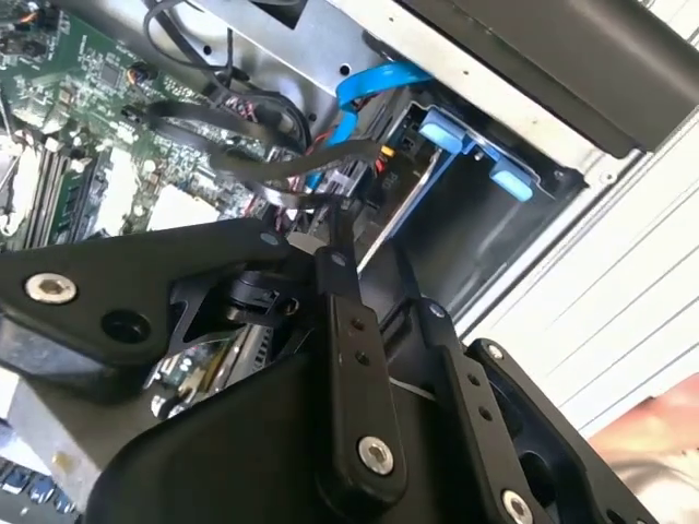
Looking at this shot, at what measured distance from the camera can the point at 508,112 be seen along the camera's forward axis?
0.140 meters

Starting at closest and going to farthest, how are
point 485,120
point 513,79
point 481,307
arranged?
point 513,79 → point 485,120 → point 481,307

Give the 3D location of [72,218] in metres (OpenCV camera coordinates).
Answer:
(-0.217, -0.033, 0.338)

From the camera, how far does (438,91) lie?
15.5 cm

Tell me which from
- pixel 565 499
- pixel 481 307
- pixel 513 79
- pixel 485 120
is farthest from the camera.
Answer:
pixel 481 307

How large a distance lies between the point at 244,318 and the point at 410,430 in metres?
0.049

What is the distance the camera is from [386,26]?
131 millimetres

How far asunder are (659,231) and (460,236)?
194mm

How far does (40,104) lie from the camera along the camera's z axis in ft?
1.008

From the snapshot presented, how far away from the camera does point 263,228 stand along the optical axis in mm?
119

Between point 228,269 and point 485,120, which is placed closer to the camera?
point 228,269

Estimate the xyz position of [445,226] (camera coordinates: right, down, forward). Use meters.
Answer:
(0.058, -0.020, 0.259)

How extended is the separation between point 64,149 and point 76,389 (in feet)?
0.990

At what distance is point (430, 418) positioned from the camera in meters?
0.090

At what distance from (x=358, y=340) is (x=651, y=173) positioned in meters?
0.309

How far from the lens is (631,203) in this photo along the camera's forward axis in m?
0.315

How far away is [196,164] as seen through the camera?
1.039 ft

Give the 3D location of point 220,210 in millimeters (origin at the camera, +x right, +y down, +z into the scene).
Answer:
(-98, -38, 332)

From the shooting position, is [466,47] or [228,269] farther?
[466,47]

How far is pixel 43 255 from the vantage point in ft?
0.246

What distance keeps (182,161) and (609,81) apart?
0.274 meters

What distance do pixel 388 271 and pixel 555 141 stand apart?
70 millimetres
